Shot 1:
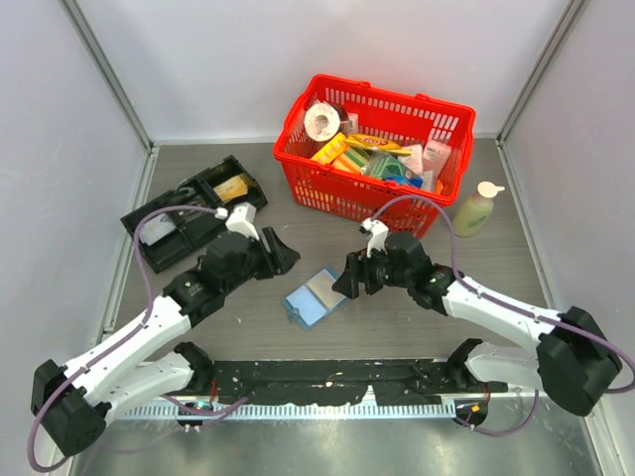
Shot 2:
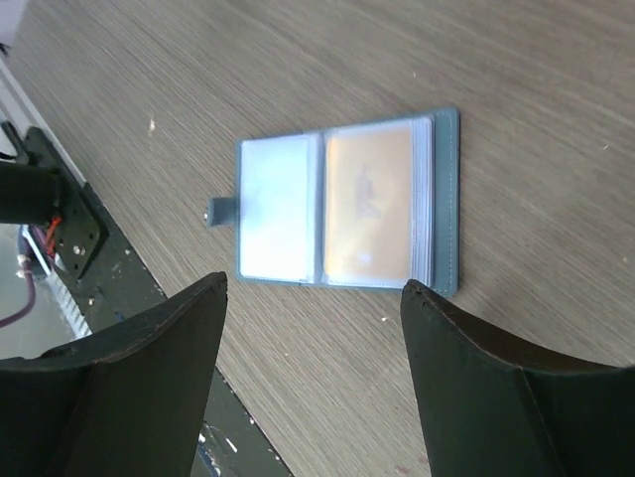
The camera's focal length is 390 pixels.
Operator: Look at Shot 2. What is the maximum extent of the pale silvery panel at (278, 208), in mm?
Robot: about 96 mm
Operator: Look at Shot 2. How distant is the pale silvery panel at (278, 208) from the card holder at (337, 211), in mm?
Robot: about 43 mm
